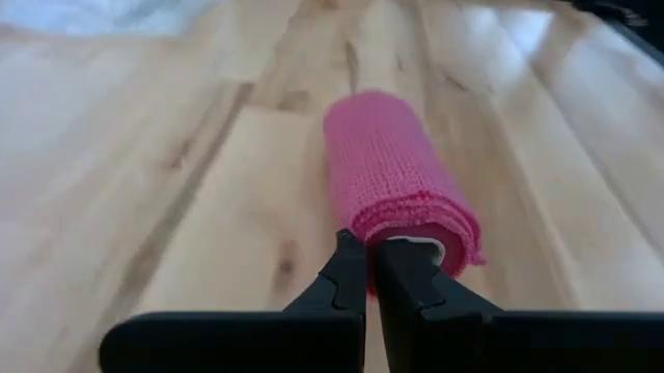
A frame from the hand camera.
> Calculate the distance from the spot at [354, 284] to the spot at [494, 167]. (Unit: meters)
The distance is about 0.154 m.
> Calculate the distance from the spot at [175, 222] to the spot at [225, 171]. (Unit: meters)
The distance is about 0.037 m.
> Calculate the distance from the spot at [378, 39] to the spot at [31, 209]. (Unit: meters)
The distance is about 0.275 m.
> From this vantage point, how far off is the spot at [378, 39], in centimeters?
30.4 cm.
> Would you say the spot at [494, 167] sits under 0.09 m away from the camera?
No.
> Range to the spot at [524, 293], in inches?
5.3 in from the camera.
